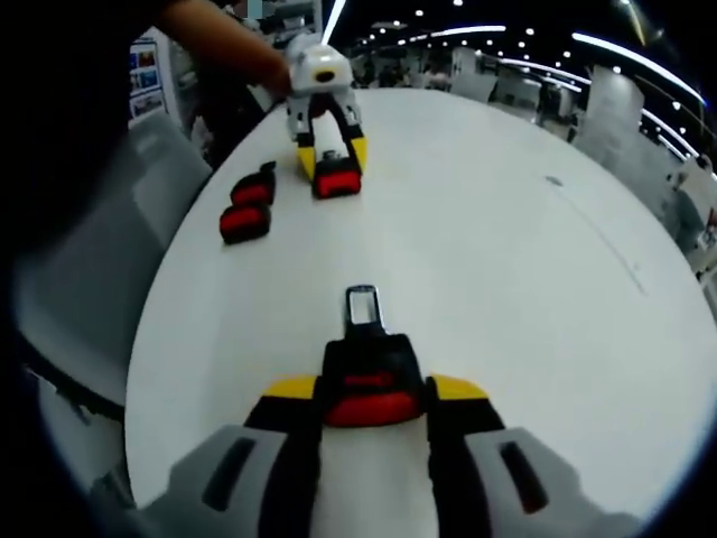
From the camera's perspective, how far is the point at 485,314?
0.154m

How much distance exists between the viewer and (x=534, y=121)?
124.71 inches

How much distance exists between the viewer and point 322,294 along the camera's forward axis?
0.560ft

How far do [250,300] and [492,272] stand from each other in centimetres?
19.8

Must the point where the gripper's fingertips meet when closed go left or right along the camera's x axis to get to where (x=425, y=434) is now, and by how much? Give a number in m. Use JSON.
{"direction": "right", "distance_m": 0.029}

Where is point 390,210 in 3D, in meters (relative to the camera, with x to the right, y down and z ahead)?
(0.026, -0.066, 0.238)

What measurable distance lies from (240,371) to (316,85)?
0.304 metres

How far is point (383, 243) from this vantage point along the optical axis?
0.205 meters

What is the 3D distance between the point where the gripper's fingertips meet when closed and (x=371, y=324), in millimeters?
34

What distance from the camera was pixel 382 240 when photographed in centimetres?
20.7

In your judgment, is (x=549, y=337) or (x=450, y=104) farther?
(x=450, y=104)

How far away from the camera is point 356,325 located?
5.49 inches

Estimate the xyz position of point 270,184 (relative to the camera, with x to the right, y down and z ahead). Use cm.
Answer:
(-11.1, -10.5, 24.7)

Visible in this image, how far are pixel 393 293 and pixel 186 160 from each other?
0.429 m

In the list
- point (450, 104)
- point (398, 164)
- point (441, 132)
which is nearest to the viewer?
point (398, 164)

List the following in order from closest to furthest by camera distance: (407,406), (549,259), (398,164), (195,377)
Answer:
1. (407,406)
2. (195,377)
3. (549,259)
4. (398,164)

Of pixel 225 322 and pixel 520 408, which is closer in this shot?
pixel 520 408

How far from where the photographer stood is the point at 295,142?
0.422 m

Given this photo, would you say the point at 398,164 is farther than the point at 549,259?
Yes

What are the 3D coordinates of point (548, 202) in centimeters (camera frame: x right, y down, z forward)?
(27.0, -10.6, 26.0)

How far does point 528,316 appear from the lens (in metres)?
0.150

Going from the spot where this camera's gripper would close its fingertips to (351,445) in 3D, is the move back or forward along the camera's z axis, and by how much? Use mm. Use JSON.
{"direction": "back", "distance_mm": 23}

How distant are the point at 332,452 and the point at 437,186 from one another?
290mm

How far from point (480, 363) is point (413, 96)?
3.674 ft

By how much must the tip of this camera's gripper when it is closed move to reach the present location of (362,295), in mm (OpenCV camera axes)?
(-6, -47, 40)

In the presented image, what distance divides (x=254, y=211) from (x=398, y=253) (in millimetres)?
137

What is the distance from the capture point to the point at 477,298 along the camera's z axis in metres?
0.164
